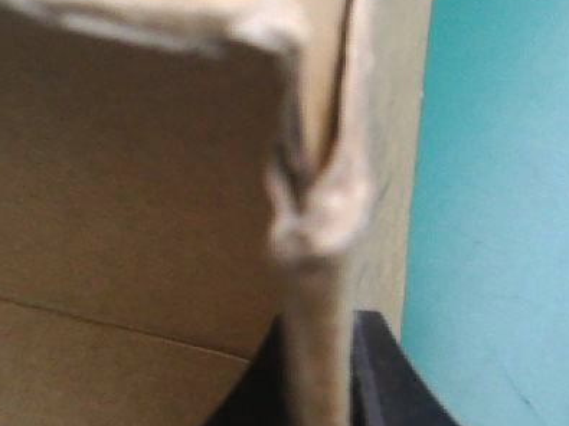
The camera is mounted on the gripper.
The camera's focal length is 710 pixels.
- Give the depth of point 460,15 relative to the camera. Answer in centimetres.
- Approximately 30.3cm.
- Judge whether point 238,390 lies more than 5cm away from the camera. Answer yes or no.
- Yes
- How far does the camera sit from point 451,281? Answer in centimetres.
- About 25.5cm from the camera.
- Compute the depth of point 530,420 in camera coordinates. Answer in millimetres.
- Roughly 232mm.
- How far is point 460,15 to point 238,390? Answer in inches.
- 9.9in
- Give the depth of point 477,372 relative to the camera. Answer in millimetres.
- Depth: 241mm.
